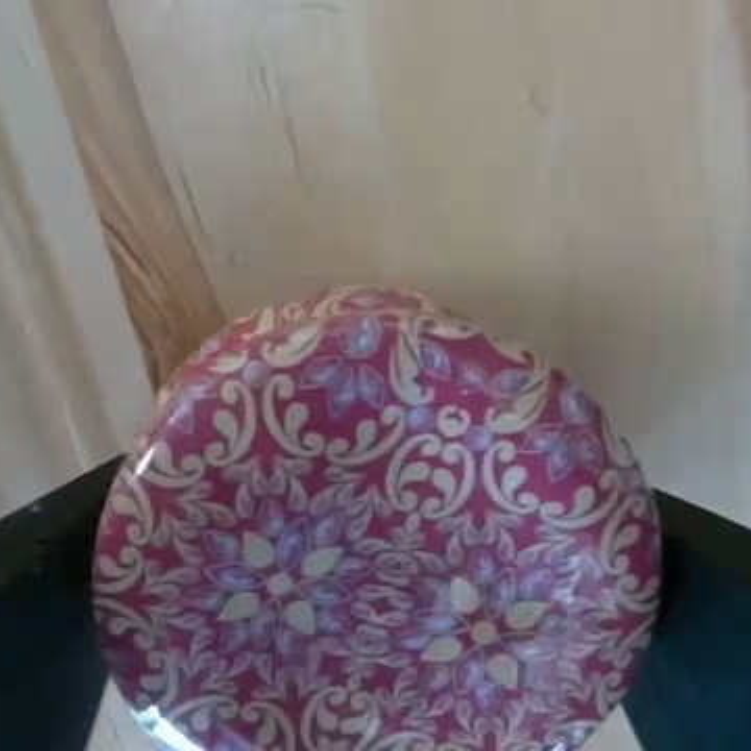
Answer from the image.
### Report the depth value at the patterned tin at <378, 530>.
Its depth is about 73 millimetres.

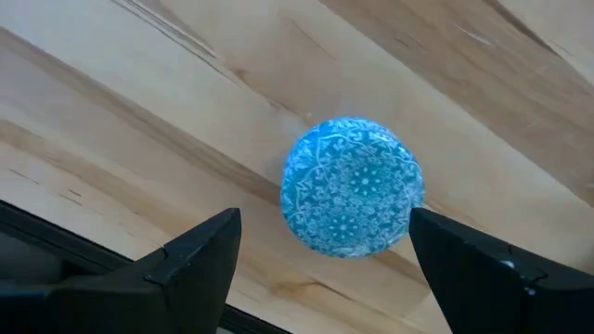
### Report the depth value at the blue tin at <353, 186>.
Its depth is about 128 millimetres.

